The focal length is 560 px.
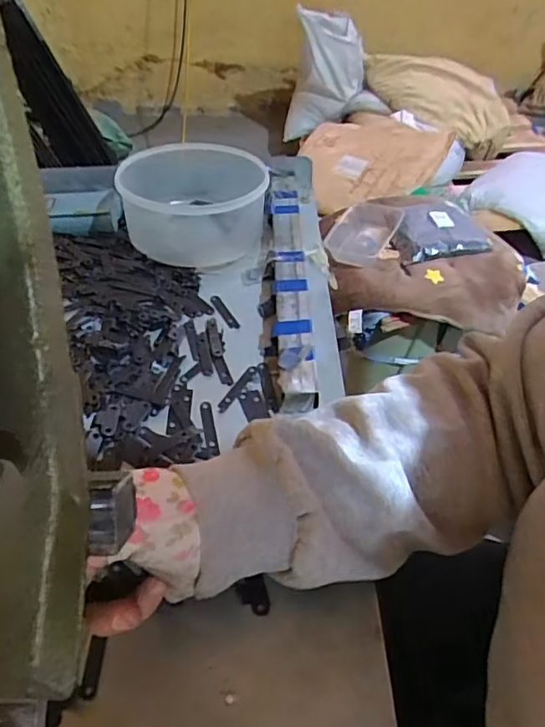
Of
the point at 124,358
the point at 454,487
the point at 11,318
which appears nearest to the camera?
the point at 11,318

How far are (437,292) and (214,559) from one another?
0.79 metres

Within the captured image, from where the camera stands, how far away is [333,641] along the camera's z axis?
1.050 feet

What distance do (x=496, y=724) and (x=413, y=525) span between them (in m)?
0.13

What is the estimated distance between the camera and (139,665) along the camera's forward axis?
1.039 ft

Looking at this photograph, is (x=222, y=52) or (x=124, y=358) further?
(x=222, y=52)

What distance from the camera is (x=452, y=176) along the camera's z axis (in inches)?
79.54

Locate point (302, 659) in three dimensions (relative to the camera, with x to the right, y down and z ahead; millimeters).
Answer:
(17, 167, 315)

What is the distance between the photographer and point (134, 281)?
54.6cm

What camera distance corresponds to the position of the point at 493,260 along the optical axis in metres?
1.03

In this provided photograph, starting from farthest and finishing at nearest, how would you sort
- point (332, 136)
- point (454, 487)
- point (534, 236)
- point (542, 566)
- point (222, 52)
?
point (222, 52) → point (332, 136) → point (534, 236) → point (454, 487) → point (542, 566)

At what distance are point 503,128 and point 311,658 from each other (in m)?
2.26

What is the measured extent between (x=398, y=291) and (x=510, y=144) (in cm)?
157.1

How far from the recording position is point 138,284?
54.3cm

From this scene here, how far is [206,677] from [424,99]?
6.861 feet

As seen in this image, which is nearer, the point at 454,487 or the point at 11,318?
the point at 11,318

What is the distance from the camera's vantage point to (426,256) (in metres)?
1.05

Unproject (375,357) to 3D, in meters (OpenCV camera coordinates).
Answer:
(0.196, -0.012, 1.063)

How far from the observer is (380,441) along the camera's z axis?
1.061 ft

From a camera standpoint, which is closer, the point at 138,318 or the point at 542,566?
the point at 542,566

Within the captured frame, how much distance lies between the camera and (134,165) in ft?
2.03

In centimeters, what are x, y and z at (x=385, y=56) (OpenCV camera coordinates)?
(41.9, -113.8, 207.0)

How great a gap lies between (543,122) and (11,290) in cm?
280.6
